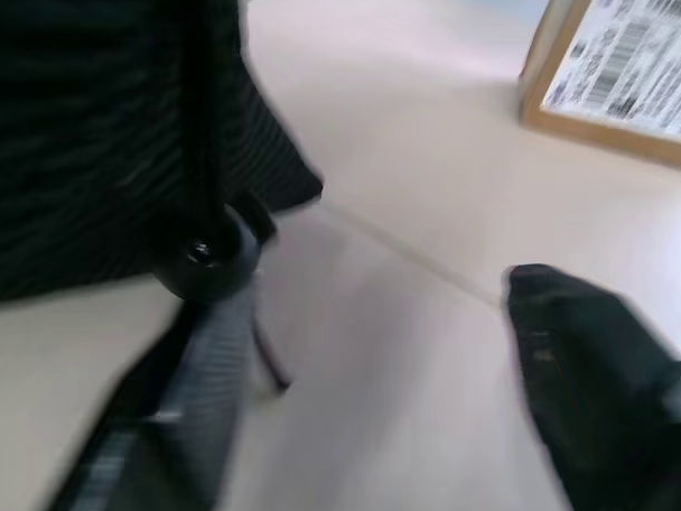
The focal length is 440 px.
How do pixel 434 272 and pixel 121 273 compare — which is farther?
pixel 434 272

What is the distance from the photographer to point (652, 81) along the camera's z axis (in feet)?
0.62

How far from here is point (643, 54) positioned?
0.601ft

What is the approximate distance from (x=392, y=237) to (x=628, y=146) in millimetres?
135

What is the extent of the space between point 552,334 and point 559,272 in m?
0.02

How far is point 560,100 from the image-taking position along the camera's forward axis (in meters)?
0.20

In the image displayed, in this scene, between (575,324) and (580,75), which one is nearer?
(575,324)

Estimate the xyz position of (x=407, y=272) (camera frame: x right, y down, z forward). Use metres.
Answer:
(0.022, 0.006, 0.149)

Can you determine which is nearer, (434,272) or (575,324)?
(575,324)

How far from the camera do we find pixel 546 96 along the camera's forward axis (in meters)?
0.20

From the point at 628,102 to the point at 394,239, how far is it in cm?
13.0

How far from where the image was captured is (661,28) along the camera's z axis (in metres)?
0.18

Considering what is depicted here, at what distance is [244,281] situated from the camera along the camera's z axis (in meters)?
0.07

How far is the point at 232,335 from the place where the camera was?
7.2 centimetres

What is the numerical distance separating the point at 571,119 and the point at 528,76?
0.04 metres

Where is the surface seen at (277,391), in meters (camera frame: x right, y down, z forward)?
(-0.015, 0.032, 0.105)

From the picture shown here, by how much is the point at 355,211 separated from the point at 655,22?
14.2cm

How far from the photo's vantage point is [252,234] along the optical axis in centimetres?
7.6

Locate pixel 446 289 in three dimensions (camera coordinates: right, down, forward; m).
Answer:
(0.035, 0.011, 0.146)

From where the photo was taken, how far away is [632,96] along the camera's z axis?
19.4 centimetres
